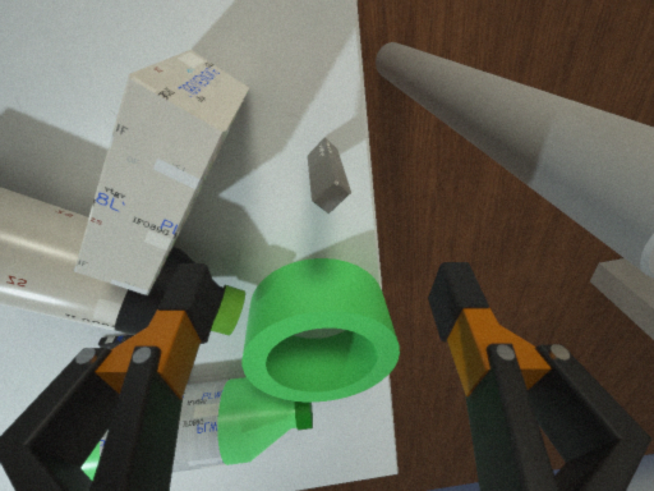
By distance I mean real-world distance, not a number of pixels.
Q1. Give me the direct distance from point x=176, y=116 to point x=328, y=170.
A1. 0.062 m.

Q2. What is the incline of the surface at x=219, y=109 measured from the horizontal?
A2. 90°.

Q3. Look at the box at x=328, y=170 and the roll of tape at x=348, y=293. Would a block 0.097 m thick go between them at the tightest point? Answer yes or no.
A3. No.

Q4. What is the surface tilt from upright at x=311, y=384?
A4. 0°.

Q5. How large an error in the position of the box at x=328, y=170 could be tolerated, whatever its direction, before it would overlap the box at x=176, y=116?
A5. 0.041 m.

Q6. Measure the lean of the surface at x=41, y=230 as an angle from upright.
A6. 16°.

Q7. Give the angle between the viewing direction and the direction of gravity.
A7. 38°.

